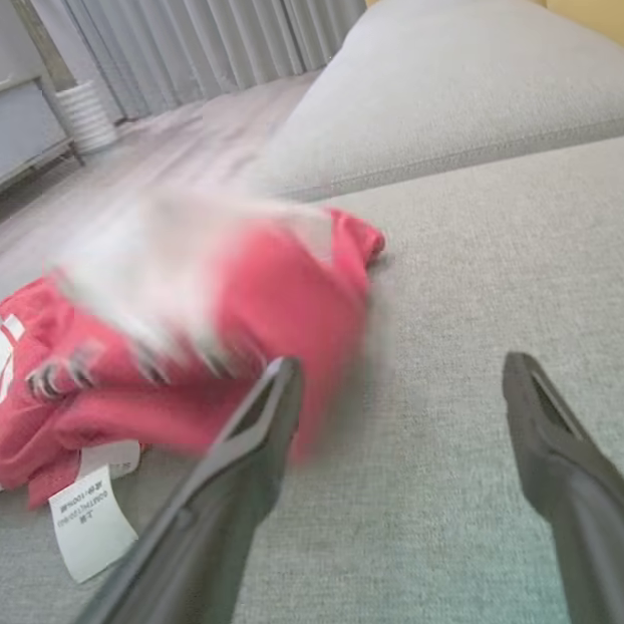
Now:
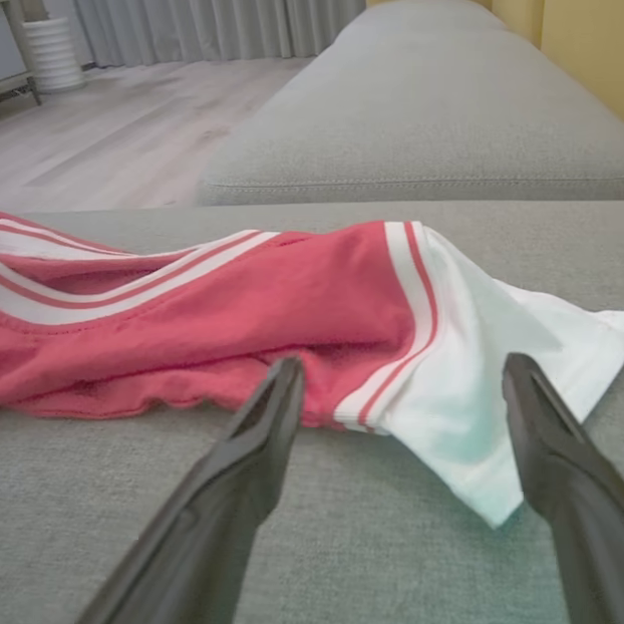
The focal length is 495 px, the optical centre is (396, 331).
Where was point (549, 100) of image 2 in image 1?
[562, 53]
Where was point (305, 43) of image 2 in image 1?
[314, 56]
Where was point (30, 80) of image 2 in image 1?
[71, 145]
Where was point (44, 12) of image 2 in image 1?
[72, 79]
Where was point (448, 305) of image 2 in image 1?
moved
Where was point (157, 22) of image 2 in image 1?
[173, 67]
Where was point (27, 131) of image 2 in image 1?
[78, 192]
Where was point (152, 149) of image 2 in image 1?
[192, 186]
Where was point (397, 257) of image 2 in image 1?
moved
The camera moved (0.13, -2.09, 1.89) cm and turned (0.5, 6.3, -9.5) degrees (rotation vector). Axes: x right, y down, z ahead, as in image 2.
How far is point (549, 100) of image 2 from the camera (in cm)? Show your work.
Match in image 1: (562, 53)
Lens distortion: small
Corrected for the turn = (562, 53) rotated by (-0.5, -6.3, 9.5) degrees = (544, 94)
Parallax in y = 94 − 100 = -6 px, too small to triangulate
Depth by eye ≈ 66.2 cm
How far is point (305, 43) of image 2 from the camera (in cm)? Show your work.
Match in image 1: (314, 56)
Lens distortion: small
Corrected for the turn = (314, 56) rotated by (-0.5, -6.3, 9.5) degrees = (305, 42)
Parallax in y = 42 − 43 = -1 px, too small to triangulate
Depth by eye ≈ 322.0 cm
